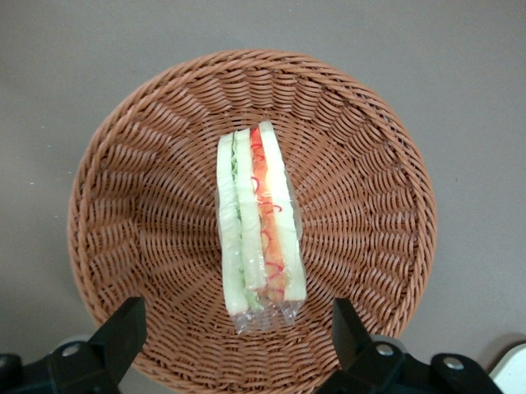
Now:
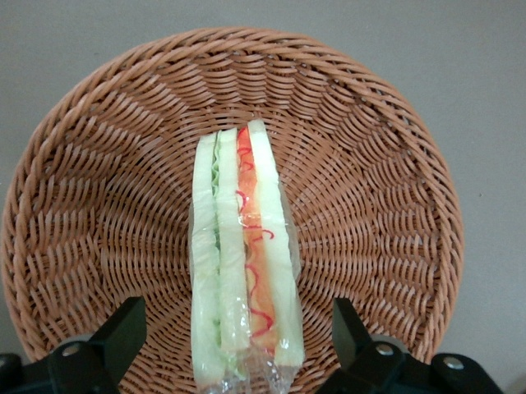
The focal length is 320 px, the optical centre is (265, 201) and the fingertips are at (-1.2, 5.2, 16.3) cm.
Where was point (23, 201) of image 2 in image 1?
[85, 189]
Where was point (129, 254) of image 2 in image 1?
[163, 234]
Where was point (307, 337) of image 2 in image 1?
[311, 302]
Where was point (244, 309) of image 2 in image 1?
[262, 259]
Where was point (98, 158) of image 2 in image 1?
[138, 156]
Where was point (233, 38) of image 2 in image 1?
[246, 58]
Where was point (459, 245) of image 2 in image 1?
[432, 218]
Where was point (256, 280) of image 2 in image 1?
[269, 240]
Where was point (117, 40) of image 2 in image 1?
[151, 59]
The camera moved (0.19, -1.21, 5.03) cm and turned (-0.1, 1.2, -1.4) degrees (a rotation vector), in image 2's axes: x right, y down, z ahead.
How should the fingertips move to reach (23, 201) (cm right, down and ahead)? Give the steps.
In image 1: (85, 189)
Lens distortion: small
Corrected for the turn = (85, 189) rotated by (0.1, -1.2, 1.4) degrees = (76, 184)
Parallax in x = 76 − 23 = 53 px
Pixels from centre = 76 − 265 = -189 px
Depth = (focal length × move right − pixels from centre × move ahead) ÷ parallax = (320 × 0.19 − (-189) × 5.03) ÷ 53 = (60.8 − (-950.67)) ÷ 53 = 1011.47 ÷ 53 = 19.1 cm
Right of the camera ≈ -14.6 cm
Down from the camera ≈ 0.0 cm
Offset = (right, down, depth) − fingertips = (-14.6, 0.0, 19.1) − (-1.2, 5.2, 16.3) = (-13.4, -5.2, 2.8) cm
Between the fingers? no
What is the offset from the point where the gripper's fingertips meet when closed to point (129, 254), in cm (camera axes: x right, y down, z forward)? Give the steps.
In image 1: (163, 234)
Lens distortion: small
Corrected for the turn = (163, 234) rotated by (0.1, -1.2, 1.4) degrees = (155, 231)
Parallax in x = 155 − 129 = 26 px
Pixels from centre = 155 − 265 = -110 px
Depth = (focal length × move right − pixels from centre × move ahead) ÷ parallax = (320 × 0.19 − (-110) × 5.03) ÷ 26 = (60.8 − (-553.3)) ÷ 26 = 614.1 ÷ 26 = 23.6 cm
Right of the camera = (x − centre x) × depth ÷ focal length = (129 − 265) × 23.6 ÷ 320 = -10.0 cm
Down from the camera = (y − centre y) × depth ÷ focal length = (254 − 201) × 23.6 ÷ 320 = 3.9 cm
Offset = (right, down, depth) − fingertips = (-10.0, 3.9, 23.6) − (-1.2, 5.2, 16.3) = (-8.8, -1.3, 7.3) cm
Between the fingers? no
